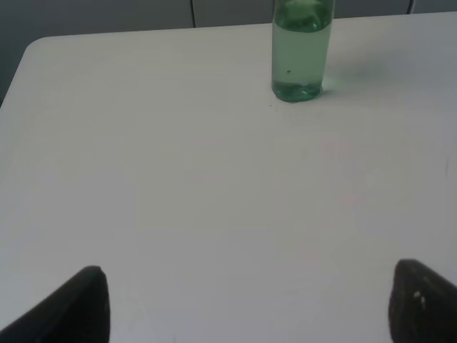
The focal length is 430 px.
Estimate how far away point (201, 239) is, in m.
0.422
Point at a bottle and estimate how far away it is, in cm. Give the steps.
Location: (302, 21)
Opposite edges: (273, 50), (326, 51)
Size in the image = √((326 - 273)² + (51 - 50)²) = 53 px
Physical size ≈ 6.1 cm
Distance from the camera = focal length · physical size / size in the image = 430 · 6.1 / 53 = 49.5 cm
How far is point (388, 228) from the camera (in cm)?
42.5
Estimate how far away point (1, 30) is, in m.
0.754
